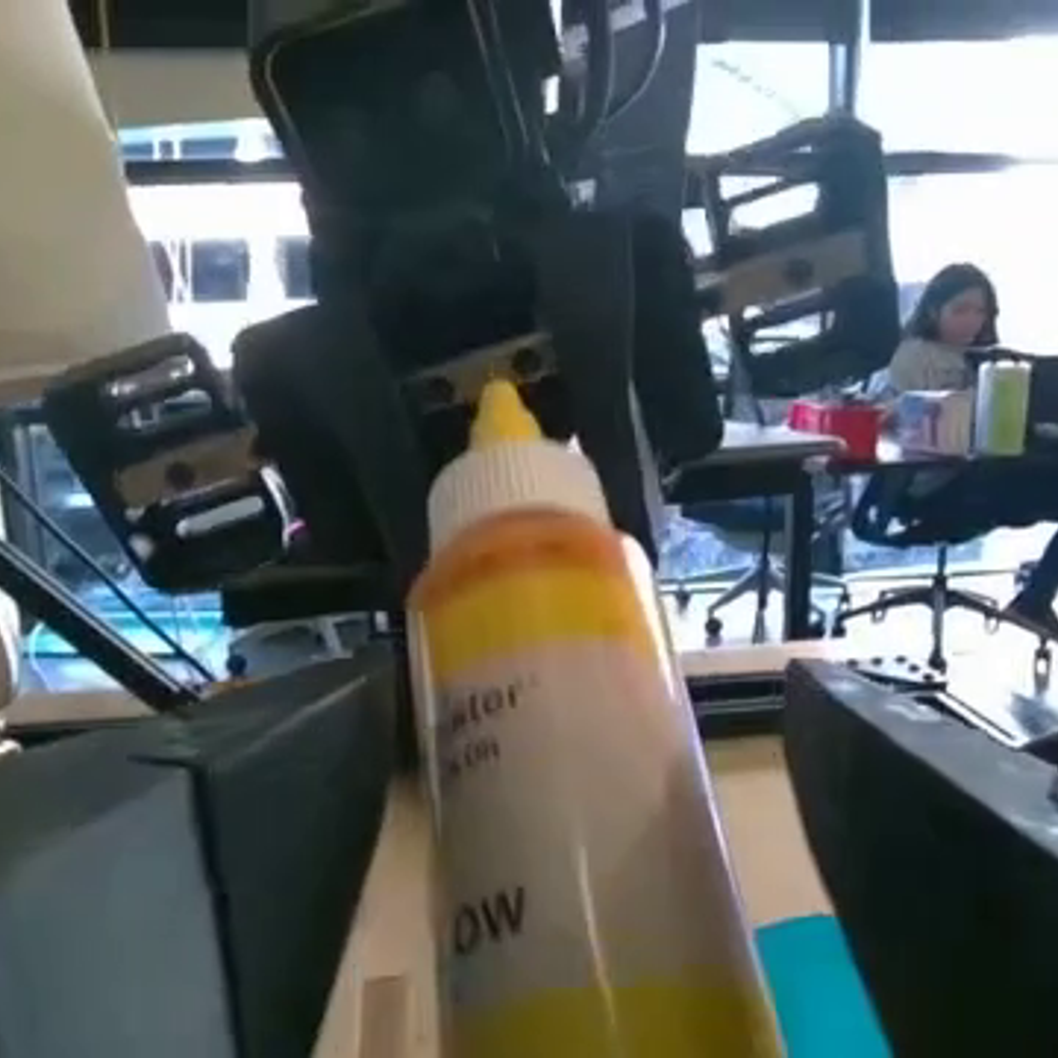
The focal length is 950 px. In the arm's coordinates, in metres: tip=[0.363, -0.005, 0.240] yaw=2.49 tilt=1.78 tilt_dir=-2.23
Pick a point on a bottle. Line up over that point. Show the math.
Bottle: at (539, 736)
Where the gripper would land: (602, 688)
Error right in the image ≈ -0.007 m
Error up in the image ≈ -0.004 m
Image right, in the arm's axes = (cos(yaw), sin(yaw)) = (cos(2.49), sin(2.49)) = (-0.795, 0.606)
Image up, in the arm's axes = (-sin(yaw), cos(yaw)) = (-0.606, -0.795)
Move = error right · image right + error up · image up = -0.007 · (-0.795, 0.606) + (-0.004) · (-0.606, -0.795) = (0.008, -0.001) m
Target = tip + move = (0.363, -0.005) + (0.008, -0.001) = (0.371, -0.006) m
Length of the move = √(0.008² + (-0.001)²) = 0.008 m
Lined up before the move (within 0.02 m)? 0.008 < 0.02, so yes
